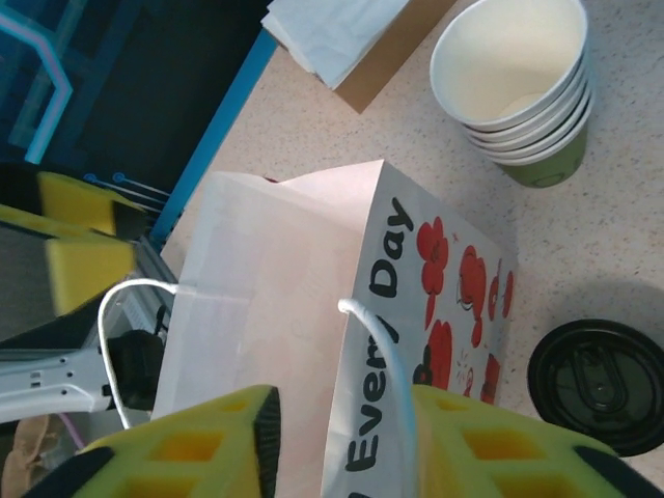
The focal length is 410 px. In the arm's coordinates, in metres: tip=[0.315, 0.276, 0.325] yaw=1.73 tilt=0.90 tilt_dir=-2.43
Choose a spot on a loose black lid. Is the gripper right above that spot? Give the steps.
Loose black lid: at (600, 386)
Where the gripper would land: (533, 375)
Gap right in the image ~ 0.042 m
Gap up in the image ~ -0.008 m
Image right, in the arm's axes = (cos(yaw), sin(yaw)) = (cos(1.73), sin(1.73)) = (-0.159, 0.987)
Image up, in the arm's axes = (-sin(yaw), cos(yaw)) = (-0.987, -0.159)
Move = gap right * image right + gap up * image up = 0.042 * (-0.159, 0.987) + (-0.008) * (-0.987, -0.159) = (0.001, 0.043) m
Goal = tip + move = (0.315, 0.276) + (0.001, 0.043) = (0.316, 0.319) m
Distance to move = sqrt(0.001**2 + 0.043**2) = 0.043 m
Lined up (within 0.02 m)? 0.043 >= 0.02, so no
